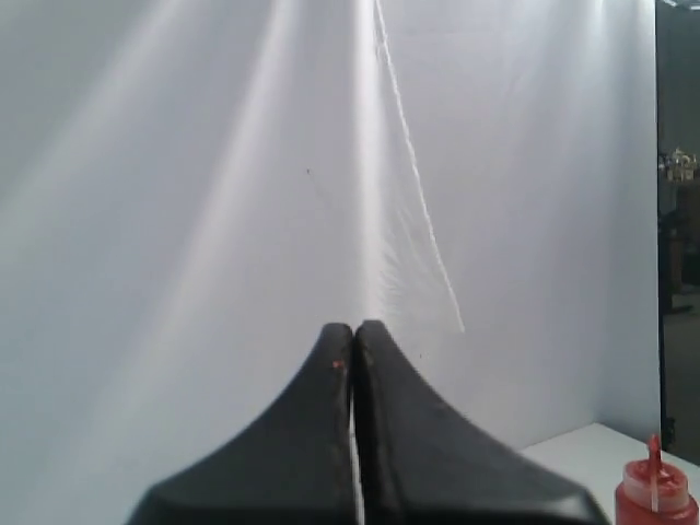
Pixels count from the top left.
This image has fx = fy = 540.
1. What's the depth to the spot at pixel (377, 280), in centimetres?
69.8
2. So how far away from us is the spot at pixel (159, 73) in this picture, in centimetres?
53.5
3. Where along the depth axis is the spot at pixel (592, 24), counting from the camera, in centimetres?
84.6
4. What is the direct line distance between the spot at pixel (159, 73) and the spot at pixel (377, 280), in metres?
0.353
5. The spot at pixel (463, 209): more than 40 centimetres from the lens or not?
Yes.
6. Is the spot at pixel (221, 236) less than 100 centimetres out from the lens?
Yes.
